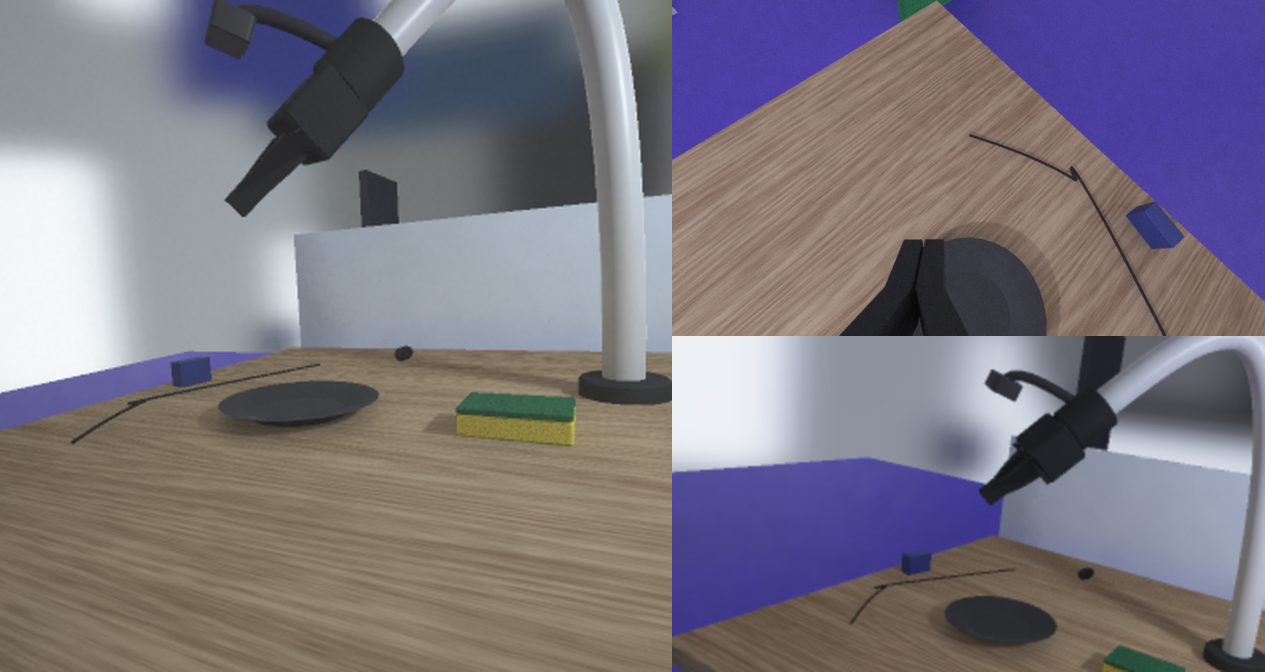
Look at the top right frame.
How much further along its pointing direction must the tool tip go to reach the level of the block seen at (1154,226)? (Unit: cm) 18.4 cm
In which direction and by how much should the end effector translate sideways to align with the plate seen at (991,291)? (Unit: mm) Right 48 mm
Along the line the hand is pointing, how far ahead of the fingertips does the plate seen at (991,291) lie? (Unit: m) 0.133 m
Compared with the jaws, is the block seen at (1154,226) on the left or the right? Right
